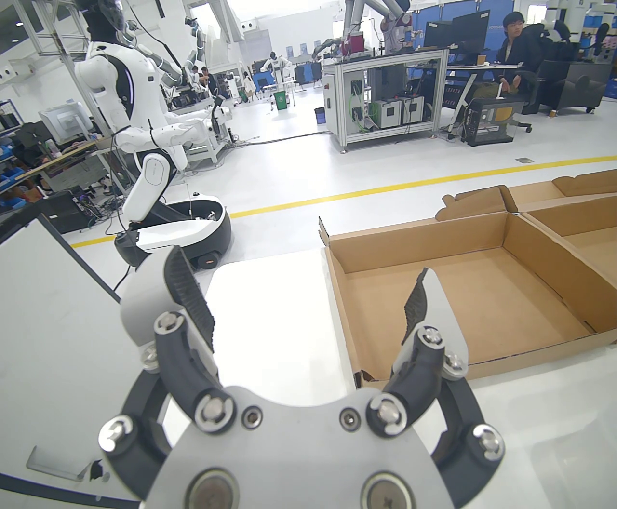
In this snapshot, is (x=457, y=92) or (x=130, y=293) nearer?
(x=130, y=293)

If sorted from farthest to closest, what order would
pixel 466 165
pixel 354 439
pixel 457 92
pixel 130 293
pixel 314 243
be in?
pixel 457 92, pixel 466 165, pixel 314 243, pixel 130 293, pixel 354 439

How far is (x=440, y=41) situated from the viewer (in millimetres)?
2395

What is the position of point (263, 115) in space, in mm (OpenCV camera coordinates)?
(-793, -3162, 5076)

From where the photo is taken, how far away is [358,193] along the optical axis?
202.2 cm

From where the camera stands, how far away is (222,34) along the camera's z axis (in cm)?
470.3

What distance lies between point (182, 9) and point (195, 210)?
4331 mm

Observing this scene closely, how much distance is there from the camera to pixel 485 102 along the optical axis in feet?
7.370

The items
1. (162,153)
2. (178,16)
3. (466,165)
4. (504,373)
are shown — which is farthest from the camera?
(178,16)

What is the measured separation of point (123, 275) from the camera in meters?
1.752

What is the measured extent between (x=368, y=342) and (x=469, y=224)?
269 mm

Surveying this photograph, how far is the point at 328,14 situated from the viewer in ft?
14.153

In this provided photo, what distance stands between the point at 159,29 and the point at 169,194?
139.81 inches

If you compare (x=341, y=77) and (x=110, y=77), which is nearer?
(x=110, y=77)

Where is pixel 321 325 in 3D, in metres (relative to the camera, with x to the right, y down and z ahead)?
(0.036, 0.106, 0.358)

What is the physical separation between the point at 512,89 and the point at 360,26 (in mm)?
1847

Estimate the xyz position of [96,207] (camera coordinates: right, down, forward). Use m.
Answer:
(-2.542, -0.630, 2.772)

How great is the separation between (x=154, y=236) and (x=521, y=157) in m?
3.193

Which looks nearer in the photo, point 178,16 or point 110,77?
point 110,77

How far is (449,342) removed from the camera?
3.18 inches

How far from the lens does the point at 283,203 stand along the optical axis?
2116mm

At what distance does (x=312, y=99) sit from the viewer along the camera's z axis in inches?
205.88

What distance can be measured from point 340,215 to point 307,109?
3991 millimetres
